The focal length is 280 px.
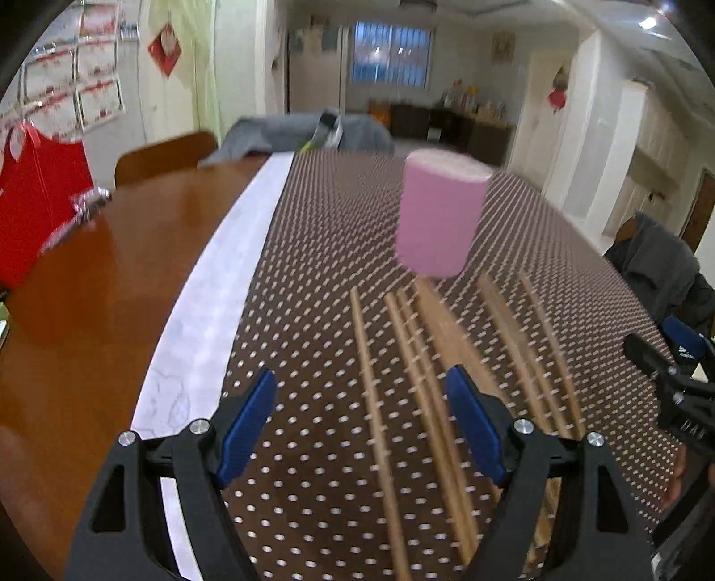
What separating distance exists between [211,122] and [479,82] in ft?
11.63

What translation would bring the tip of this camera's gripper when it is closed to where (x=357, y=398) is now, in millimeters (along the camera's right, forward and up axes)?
(-1, 36, -28)

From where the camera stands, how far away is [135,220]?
33.1cm

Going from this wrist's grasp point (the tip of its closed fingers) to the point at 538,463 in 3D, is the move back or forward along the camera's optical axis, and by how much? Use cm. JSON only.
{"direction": "back", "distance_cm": 7.8}

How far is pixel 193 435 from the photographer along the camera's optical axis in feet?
0.21

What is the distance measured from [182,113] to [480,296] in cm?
203.9

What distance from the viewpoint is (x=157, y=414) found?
138 mm

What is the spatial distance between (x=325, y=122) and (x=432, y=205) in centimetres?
57.0

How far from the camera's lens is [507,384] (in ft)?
0.57

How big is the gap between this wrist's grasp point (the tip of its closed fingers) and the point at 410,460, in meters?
0.07

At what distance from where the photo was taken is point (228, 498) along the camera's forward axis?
0.361 ft

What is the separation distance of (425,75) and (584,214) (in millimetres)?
2811

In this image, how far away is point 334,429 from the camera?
15.0cm

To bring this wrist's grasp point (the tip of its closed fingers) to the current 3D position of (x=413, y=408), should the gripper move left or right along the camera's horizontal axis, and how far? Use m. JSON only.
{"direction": "right", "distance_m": 0.034}

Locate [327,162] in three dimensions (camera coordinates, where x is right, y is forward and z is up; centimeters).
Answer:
(-6.5, 50.2, 27.3)

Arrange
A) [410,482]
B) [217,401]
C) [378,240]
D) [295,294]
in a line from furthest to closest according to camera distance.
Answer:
[378,240] → [295,294] → [217,401] → [410,482]

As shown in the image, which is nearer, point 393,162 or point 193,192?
point 193,192

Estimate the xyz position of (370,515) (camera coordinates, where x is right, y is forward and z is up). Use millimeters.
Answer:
(5, 113, -115)

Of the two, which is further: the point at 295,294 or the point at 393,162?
the point at 393,162

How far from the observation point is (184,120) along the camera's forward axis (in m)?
1.27

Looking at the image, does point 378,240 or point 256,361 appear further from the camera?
point 378,240

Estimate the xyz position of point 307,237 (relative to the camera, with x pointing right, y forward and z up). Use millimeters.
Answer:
(-58, 296, 68)

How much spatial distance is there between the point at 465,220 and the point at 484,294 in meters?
0.07

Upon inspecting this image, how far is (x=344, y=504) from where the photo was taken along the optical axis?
0.384 ft

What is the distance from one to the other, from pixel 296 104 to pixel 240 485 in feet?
11.58

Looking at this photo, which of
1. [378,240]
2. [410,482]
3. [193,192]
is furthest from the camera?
[193,192]

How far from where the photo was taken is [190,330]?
19.1cm
